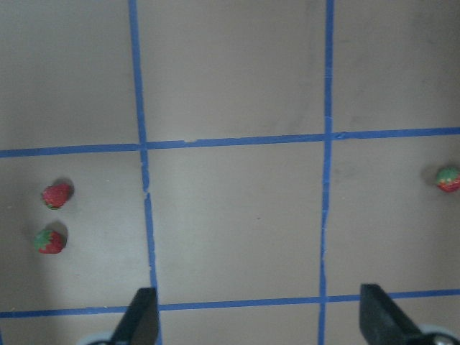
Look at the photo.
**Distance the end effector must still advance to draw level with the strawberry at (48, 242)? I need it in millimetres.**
about 268 millimetres

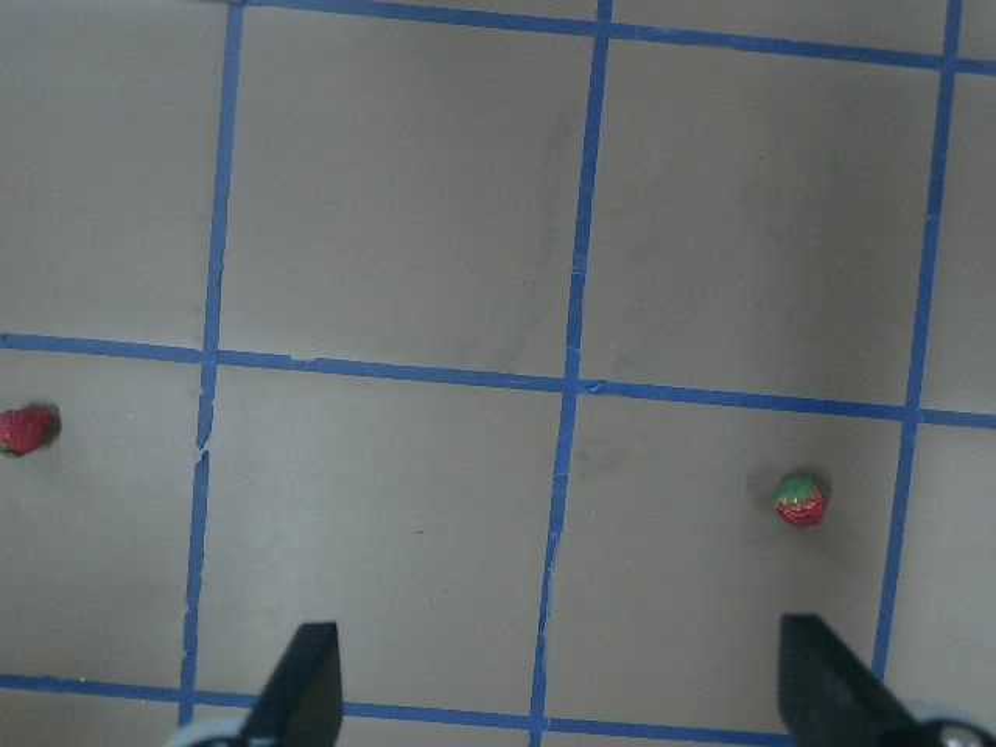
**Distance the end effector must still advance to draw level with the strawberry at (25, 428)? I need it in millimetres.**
about 299 millimetres

